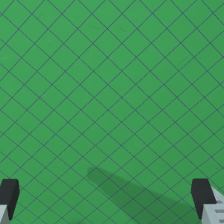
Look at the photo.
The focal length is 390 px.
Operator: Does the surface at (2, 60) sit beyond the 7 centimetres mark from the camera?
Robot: yes
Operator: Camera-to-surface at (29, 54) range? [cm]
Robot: 16.8 centimetres
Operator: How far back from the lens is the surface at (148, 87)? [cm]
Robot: 17.3 centimetres
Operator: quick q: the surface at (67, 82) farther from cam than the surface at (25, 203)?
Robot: no
